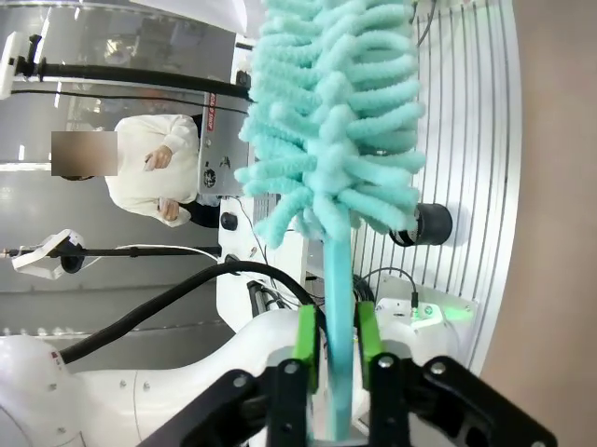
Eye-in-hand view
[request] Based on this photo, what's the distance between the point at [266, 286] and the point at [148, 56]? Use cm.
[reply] 203.7cm or so.
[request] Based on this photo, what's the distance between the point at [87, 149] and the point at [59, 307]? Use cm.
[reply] 159.6cm or so.
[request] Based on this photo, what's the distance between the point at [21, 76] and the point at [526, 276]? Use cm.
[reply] 63.9cm or so.
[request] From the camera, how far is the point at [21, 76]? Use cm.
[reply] Somewhere near 27.0cm.
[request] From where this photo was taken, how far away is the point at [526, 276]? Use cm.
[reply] Roughly 33.7cm.
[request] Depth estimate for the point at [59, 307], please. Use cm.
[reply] That's 210.1cm.
